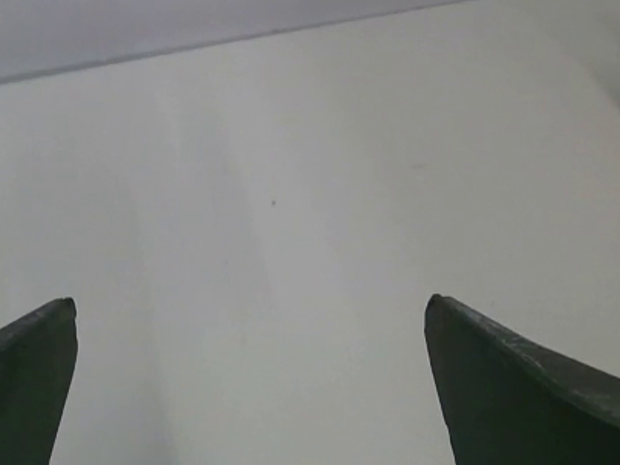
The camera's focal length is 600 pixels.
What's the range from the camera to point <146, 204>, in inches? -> 15.5 inches.
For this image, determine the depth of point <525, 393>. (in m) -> 0.097 meters.
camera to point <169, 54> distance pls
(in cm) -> 49.2 centimeters.
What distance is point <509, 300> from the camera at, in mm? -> 360 millimeters.
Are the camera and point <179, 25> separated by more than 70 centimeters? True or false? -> False.
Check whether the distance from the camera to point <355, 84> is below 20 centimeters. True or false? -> False.
